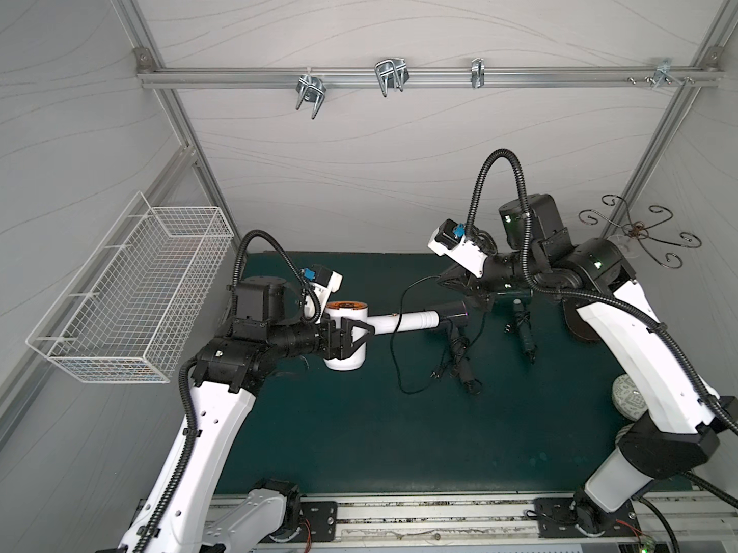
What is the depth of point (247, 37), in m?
0.793
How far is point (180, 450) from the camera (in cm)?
41.6
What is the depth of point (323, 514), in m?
0.752
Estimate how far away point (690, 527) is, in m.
0.742
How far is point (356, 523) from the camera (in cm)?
76.0
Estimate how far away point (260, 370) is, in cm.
47.5
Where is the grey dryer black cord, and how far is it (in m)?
(434, 374), 0.955 m
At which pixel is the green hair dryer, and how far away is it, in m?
(530, 342), 0.992 m
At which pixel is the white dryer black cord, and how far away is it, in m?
(351, 433), 0.851 m
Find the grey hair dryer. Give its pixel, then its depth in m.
(459, 341), 0.978 m
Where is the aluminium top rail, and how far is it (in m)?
(711, 77), 0.804 m
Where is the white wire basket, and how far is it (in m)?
(130, 311), 0.702 m
